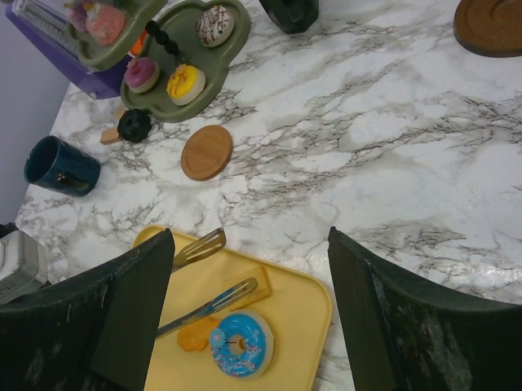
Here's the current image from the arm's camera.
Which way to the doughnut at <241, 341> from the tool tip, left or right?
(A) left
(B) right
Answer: (A) left
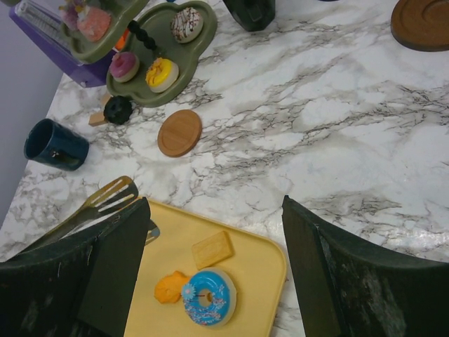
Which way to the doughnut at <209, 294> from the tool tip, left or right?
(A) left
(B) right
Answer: (A) left
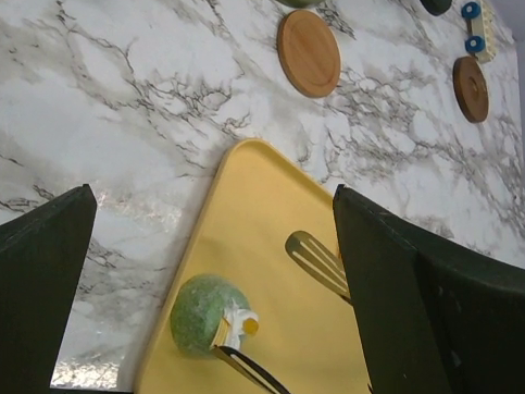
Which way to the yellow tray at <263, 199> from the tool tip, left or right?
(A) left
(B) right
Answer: (B) right
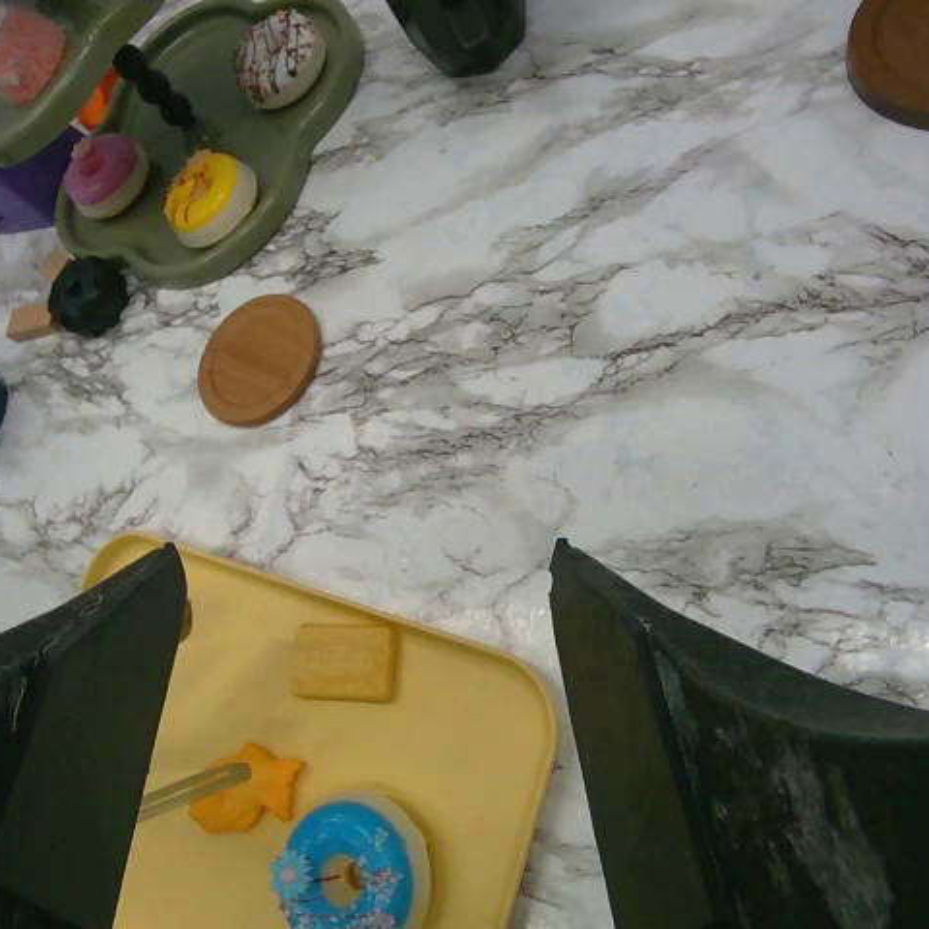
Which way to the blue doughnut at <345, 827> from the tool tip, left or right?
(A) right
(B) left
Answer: (B) left
